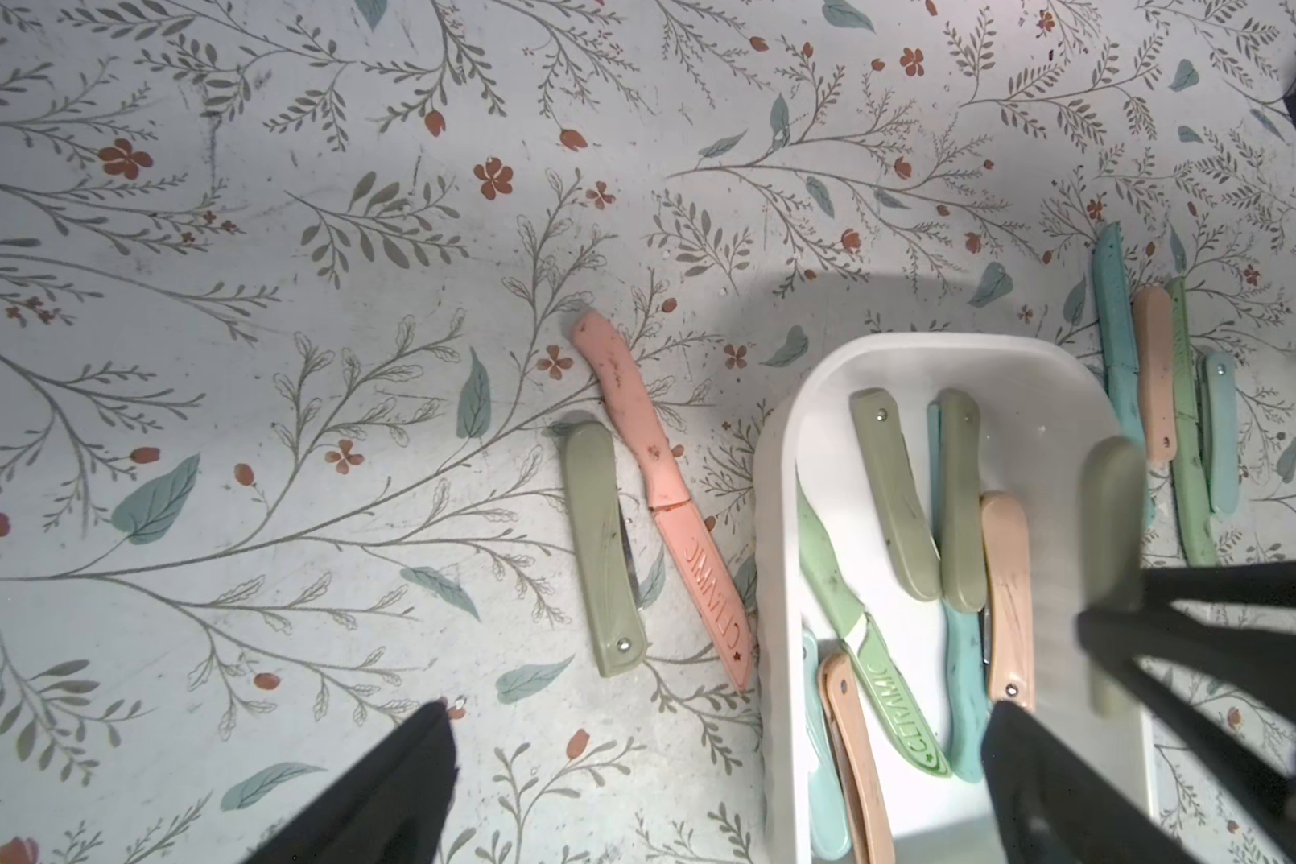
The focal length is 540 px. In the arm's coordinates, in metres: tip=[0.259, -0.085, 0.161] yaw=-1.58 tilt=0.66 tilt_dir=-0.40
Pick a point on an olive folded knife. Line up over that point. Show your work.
Olive folded knife: at (599, 549)
Where the gripper would land: (621, 593)
Gap right in the image ≈ -0.010 m
Gap up in the image ≈ 0.017 m
Image right, in the arm's axes = (cos(yaw), sin(yaw)) = (cos(-1.58), sin(-1.58)) = (-0.009, -1.000)
Image up, in the arm's axes = (-sin(yaw), cos(yaw)) = (1.000, -0.009)
Move = gap right * image right + gap up * image up = -0.010 * (-0.009, -1.000) + 0.017 * (1.000, -0.009) = (0.017, 0.010) m
Goal = tip + move = (0.259, -0.085) + (0.017, 0.010) = (0.276, -0.075) m
Distance to move = sqrt(0.017^2 + 0.010^2) = 0.01972 m
Lined up to begin with (within 0.02 m)? 0.01972 < 0.02, so yes
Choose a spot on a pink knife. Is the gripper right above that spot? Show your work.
Pink knife: at (663, 515)
Where the gripper would land: (621, 593)
Gap right in the image ≈ 0.018 m
Gap up in the image ≈ 0.030 m
Image right, in the arm's axes = (cos(yaw), sin(yaw)) = (cos(-1.58), sin(-1.58)) = (-0.009, -1.000)
Image up, in the arm's axes = (-sin(yaw), cos(yaw)) = (1.000, -0.009)
Move = gap right * image right + gap up * image up = 0.018 * (-0.009, -1.000) + 0.030 * (1.000, -0.009) = (0.030, -0.018) m
Goal = tip + move = (0.259, -0.085) + (0.030, -0.018) = (0.289, -0.103) m
Distance to move = sqrt(0.030^2 + (-0.018)^2) = 0.035 m
Lined up (within 0.02 m)? 0.035 >= 0.02, so no
